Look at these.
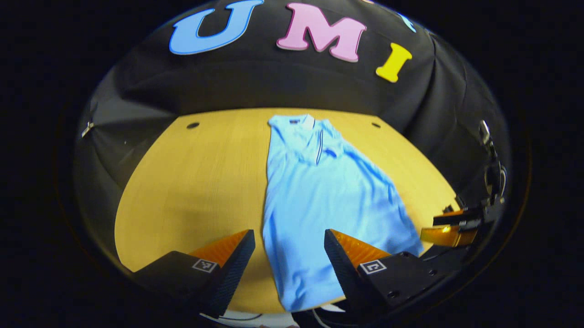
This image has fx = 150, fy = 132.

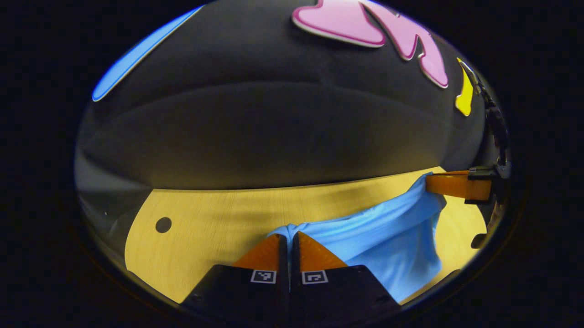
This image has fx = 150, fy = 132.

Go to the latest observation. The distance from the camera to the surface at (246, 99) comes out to 13.6 cm.
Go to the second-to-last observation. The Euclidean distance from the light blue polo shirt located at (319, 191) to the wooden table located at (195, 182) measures 25.9 cm.
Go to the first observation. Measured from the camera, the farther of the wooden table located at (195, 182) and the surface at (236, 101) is the surface at (236, 101).
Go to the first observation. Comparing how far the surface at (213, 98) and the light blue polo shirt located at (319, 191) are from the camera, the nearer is the light blue polo shirt located at (319, 191).
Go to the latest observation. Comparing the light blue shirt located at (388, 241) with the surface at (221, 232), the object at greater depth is the surface at (221, 232).
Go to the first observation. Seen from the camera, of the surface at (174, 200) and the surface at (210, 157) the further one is the surface at (210, 157).
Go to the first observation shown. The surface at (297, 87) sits 51.4 cm from the camera.
